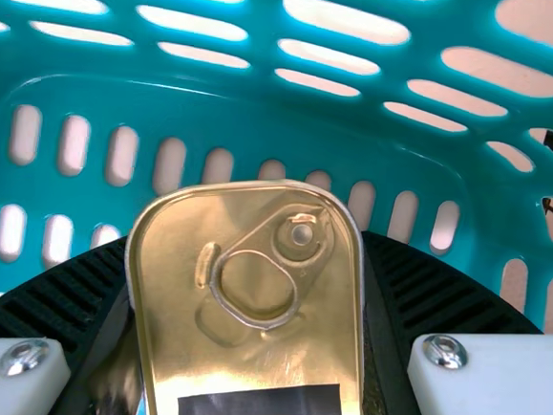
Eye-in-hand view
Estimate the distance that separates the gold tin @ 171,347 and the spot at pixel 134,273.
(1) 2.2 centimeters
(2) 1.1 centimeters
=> (1) 2.2 centimeters
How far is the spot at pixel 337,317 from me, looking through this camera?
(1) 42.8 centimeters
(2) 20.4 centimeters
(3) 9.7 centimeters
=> (3) 9.7 centimeters
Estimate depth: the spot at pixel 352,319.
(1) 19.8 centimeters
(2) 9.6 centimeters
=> (2) 9.6 centimeters
